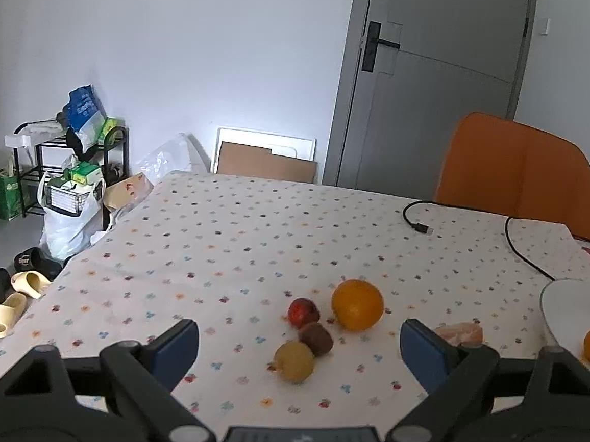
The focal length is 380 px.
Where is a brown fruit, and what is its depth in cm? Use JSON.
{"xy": [316, 338], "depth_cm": 25.9}
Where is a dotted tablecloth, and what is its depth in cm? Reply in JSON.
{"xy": [223, 245], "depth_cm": 38.5}
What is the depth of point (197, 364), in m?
0.243
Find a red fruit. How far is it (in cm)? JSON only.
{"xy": [303, 312], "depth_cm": 28.3}
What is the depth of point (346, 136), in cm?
170.1
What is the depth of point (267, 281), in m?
0.340
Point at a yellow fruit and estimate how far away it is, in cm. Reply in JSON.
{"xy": [294, 361], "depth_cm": 23.5}
